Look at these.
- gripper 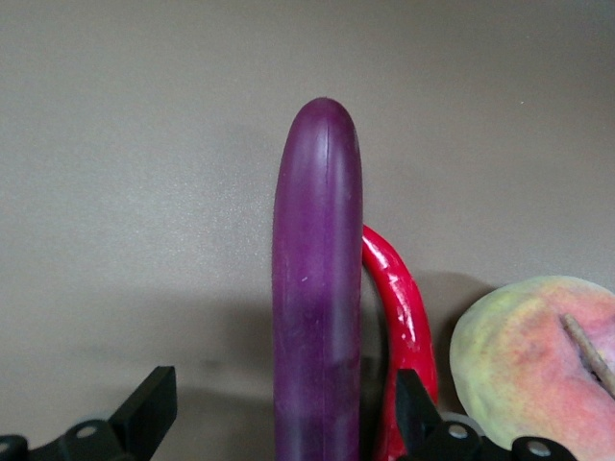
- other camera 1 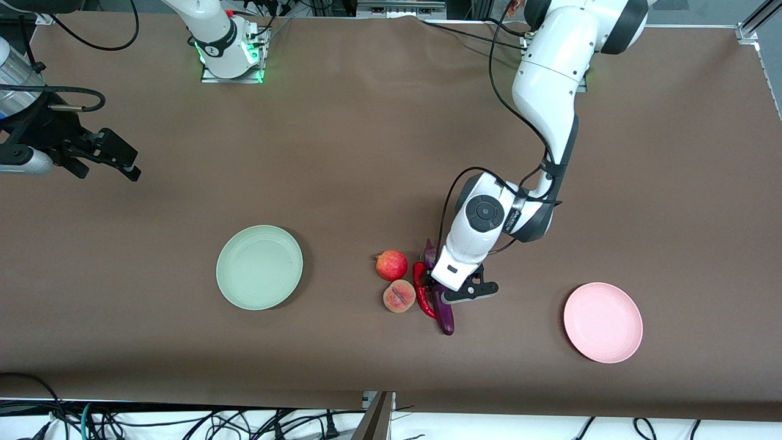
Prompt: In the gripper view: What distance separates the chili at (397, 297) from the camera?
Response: 18 centimetres.

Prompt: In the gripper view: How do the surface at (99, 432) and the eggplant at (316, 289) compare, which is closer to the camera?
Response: The surface at (99, 432).

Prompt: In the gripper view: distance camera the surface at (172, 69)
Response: 19 centimetres.

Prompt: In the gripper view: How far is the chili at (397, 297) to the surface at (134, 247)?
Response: 13 centimetres.

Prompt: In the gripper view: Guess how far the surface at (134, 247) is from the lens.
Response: 18 centimetres.

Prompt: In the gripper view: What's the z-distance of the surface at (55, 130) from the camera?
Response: 18 centimetres.

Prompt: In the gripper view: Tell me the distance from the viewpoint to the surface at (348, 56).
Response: 21 centimetres.

